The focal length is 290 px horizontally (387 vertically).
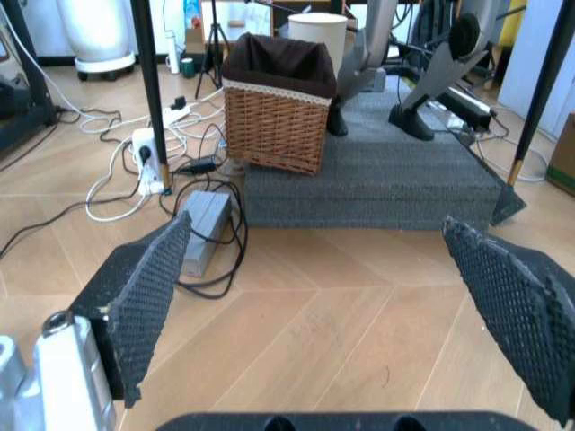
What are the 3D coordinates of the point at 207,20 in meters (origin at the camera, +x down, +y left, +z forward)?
(-1.025, 0.537, 2.026)

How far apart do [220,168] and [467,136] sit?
1.022 m

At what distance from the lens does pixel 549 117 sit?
1418 mm

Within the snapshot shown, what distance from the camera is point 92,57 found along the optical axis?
6.478ft

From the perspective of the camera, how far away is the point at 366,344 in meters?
0.639

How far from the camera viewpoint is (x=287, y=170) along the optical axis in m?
0.909

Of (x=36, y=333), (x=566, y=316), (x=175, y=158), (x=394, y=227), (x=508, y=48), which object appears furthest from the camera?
(x=508, y=48)

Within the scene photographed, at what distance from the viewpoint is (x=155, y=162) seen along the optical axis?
3.345 ft

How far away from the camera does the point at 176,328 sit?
66.7 centimetres

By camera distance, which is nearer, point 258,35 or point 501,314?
point 501,314

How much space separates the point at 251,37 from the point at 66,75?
1907mm

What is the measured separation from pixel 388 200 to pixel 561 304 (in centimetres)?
83.5

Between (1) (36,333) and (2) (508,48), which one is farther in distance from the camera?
(2) (508,48)

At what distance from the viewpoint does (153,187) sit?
3.439ft

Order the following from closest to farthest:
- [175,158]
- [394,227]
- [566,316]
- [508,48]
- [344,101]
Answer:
1. [566,316]
2. [394,227]
3. [344,101]
4. [175,158]
5. [508,48]

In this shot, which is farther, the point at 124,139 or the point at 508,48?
the point at 508,48

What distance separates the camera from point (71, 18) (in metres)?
1.863

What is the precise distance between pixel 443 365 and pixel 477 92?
175.3 cm

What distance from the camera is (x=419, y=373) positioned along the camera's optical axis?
59.3 cm

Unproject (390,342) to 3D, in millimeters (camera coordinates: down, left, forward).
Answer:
(215, -237, 641)

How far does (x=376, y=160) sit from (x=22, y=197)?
49.99 inches

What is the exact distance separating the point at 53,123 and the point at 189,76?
891mm

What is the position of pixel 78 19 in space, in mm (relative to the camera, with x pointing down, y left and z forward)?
(-950, 1336, 1862)
